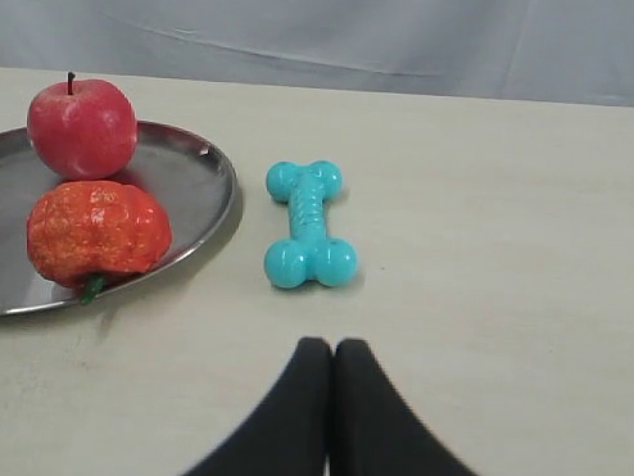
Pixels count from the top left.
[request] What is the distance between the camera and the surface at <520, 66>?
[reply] 1019 mm
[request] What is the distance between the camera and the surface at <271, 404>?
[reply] 91 mm
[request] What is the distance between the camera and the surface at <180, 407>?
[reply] 334 mm
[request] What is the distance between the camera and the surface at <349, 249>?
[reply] 405 mm
